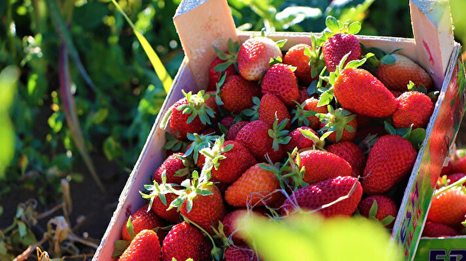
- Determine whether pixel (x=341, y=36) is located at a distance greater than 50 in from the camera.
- No.
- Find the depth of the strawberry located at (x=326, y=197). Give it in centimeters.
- Looks like 46.6 cm.
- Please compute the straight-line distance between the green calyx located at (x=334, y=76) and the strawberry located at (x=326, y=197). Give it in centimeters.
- My estimate is 9.3 cm.
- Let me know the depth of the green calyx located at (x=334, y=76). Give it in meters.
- Close to 0.521 m.
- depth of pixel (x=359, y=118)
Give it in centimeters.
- Maybe 53.4 cm.
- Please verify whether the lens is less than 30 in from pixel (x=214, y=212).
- Yes.
